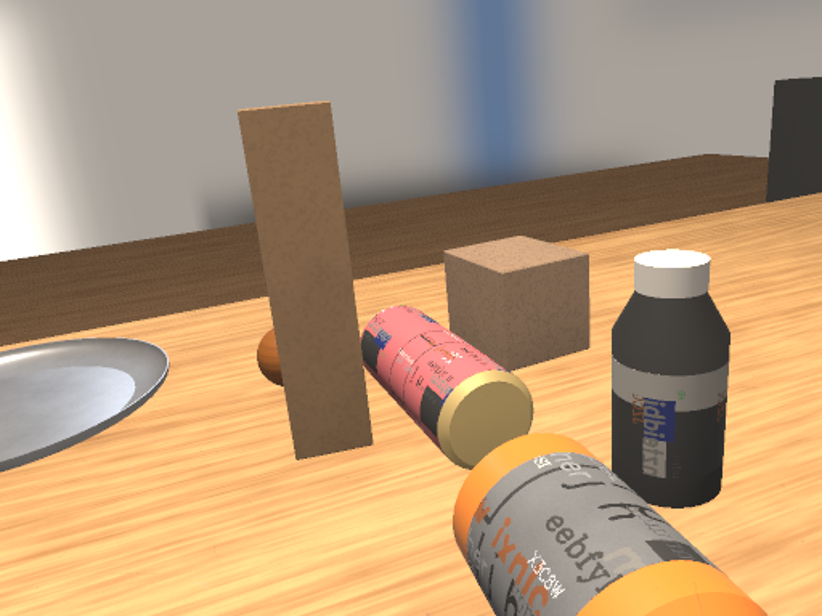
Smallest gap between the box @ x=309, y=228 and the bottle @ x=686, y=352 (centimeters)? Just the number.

12.7

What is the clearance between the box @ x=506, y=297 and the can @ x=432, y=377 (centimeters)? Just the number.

3.7

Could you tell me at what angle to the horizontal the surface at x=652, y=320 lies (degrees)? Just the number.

62

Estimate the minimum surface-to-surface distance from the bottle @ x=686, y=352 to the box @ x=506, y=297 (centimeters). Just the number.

12.1

